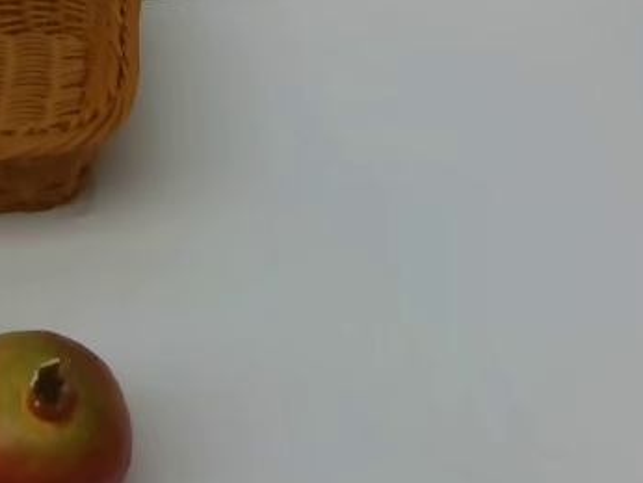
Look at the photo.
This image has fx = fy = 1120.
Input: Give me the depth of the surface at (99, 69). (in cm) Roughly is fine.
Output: 55 centimeters.
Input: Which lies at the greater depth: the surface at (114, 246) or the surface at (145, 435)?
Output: The surface at (114, 246).
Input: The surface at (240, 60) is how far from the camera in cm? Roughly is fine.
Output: 62 centimeters.
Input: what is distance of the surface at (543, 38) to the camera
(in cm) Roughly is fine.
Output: 64 centimeters.
